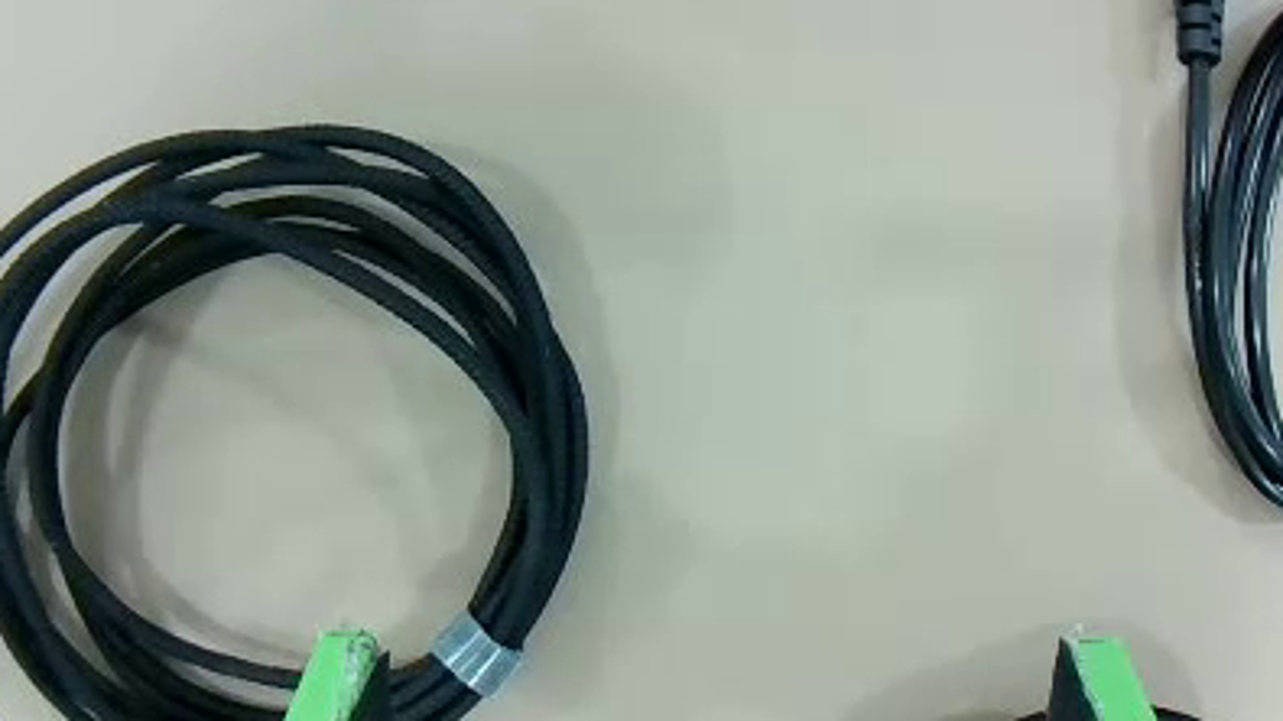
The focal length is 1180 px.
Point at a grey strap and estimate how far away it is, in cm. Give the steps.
Location: (475, 660)
Edge pixels: (442, 631), (505, 678)
Apparent size = √((505 − 442)² + (678 − 631)²) = 79 px
Physical size ≈ 1.6 cm
Depth = focal length × physical size ÷ apparent size = 1180 × 1.6 ÷ 79 = 23.9 cm
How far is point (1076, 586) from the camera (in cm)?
26.5
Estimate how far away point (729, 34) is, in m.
0.27
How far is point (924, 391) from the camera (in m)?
0.26
